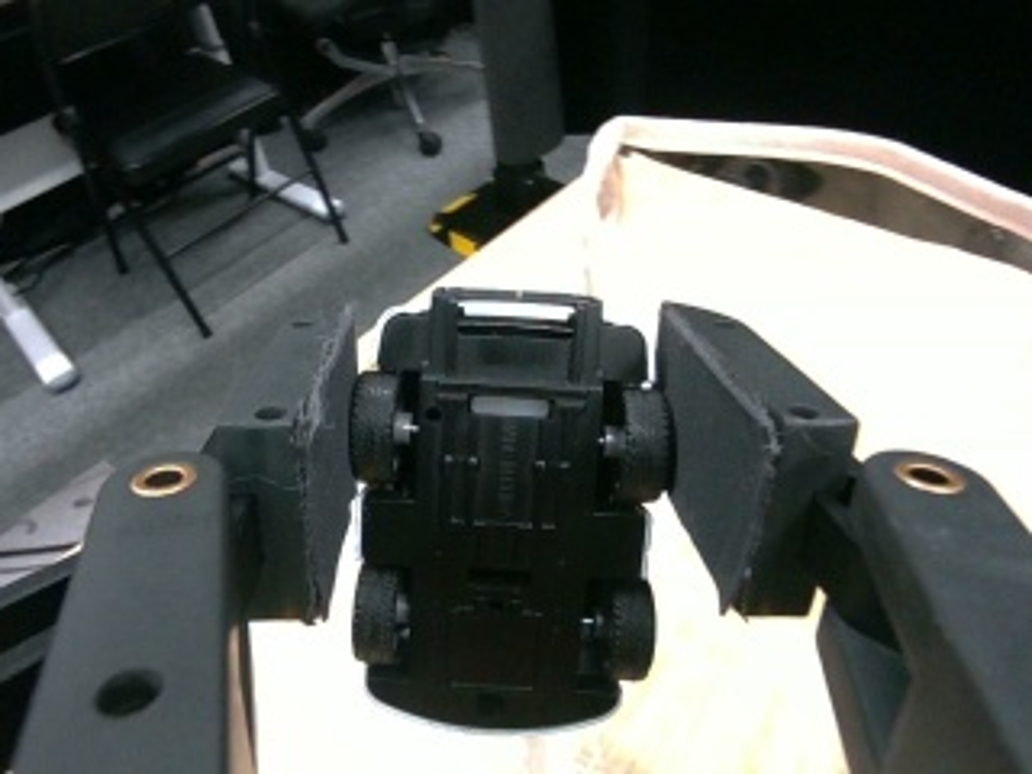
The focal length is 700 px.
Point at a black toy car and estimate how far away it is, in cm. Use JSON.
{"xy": [511, 427], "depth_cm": 10.2}
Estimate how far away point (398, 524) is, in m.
0.107
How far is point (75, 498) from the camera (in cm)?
133.8
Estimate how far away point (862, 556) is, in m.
0.071
